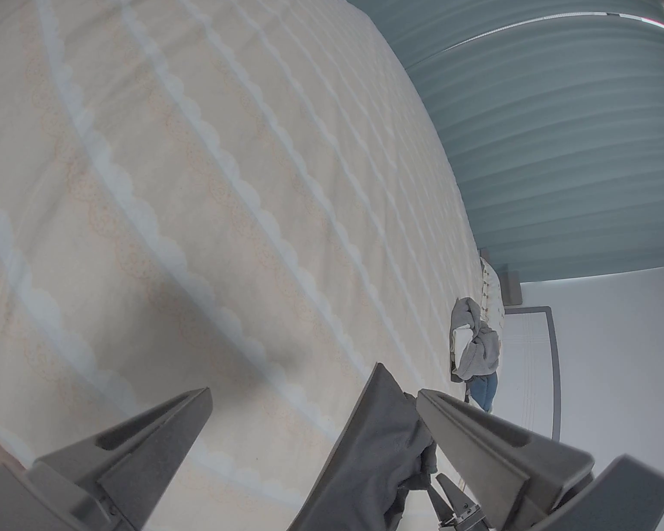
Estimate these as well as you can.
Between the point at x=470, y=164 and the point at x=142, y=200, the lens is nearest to the point at x=142, y=200.
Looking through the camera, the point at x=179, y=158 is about 12.6 centimeters away.
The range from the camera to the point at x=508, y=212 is 129.8 centimeters.
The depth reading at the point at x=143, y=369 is 9.1 centimeters.
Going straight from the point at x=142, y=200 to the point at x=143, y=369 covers 10.0 centimeters.
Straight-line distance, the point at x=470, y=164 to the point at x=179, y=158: 160.2 centimeters.
